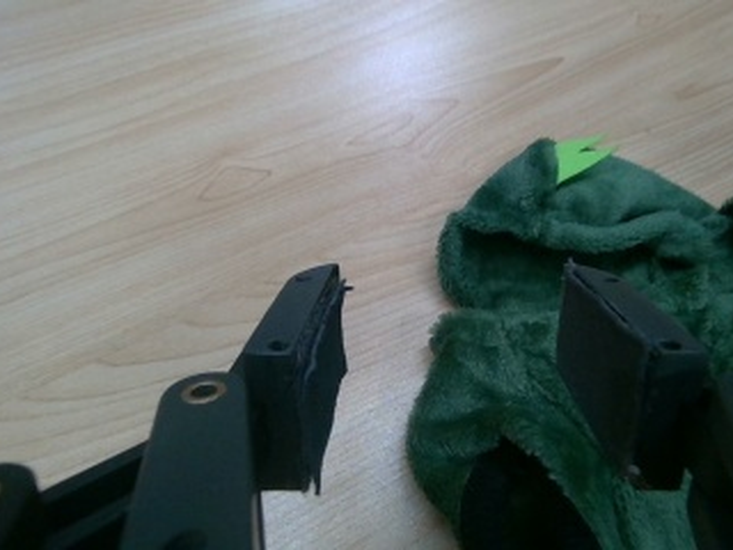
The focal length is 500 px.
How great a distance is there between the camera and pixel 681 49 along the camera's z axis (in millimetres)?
270

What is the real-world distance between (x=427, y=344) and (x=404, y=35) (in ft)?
0.596

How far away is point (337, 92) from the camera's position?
24.6cm

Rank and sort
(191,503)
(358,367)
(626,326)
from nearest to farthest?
(191,503), (626,326), (358,367)

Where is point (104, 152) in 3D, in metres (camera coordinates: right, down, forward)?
(-0.114, -0.053, 0.224)

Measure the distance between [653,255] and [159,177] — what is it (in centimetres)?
20.3

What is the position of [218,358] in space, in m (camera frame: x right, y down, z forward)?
(-0.051, 0.029, 0.176)

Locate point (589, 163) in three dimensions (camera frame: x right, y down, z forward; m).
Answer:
(0.085, -0.042, 0.184)

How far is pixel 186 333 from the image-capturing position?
180mm

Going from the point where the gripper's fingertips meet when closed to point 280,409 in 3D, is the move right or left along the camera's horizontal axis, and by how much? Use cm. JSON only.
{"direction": "left", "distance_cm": 2.9}

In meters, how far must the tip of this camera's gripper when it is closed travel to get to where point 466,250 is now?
0.073

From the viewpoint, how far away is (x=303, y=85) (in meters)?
0.248

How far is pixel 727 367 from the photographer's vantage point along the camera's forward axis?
14.7 centimetres

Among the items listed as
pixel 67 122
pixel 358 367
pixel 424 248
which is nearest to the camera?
pixel 358 367

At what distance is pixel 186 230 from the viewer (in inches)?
7.99

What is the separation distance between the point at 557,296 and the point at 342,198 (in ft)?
0.315

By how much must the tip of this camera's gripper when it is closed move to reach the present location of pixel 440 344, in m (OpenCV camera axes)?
(0.007, 0.015, 0.050)

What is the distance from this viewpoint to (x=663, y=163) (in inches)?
8.85

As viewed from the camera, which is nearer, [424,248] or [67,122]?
[424,248]

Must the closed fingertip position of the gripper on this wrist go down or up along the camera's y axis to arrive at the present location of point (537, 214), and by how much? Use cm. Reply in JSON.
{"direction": "up", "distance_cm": 2.9}

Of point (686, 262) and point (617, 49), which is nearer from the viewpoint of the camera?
point (686, 262)

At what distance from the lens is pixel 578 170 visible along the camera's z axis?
18.2 centimetres

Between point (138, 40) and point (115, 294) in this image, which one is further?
point (138, 40)

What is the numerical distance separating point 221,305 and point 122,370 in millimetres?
38

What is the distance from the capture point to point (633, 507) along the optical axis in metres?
0.125

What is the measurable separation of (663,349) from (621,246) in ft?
0.390

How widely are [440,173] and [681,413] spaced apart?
16.7cm
